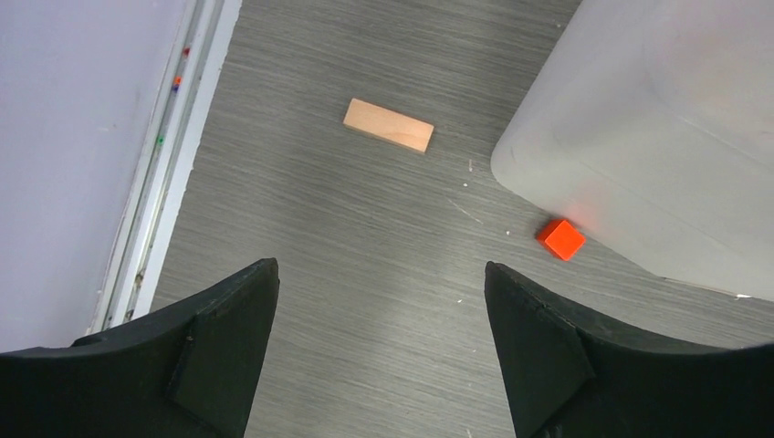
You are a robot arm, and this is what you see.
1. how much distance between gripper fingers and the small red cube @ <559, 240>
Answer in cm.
22.1 centimeters
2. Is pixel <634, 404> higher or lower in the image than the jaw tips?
lower
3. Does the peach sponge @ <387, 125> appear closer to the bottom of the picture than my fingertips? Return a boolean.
false
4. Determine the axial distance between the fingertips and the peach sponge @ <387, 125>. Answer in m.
0.197 meters
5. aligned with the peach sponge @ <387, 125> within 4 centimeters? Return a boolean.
false
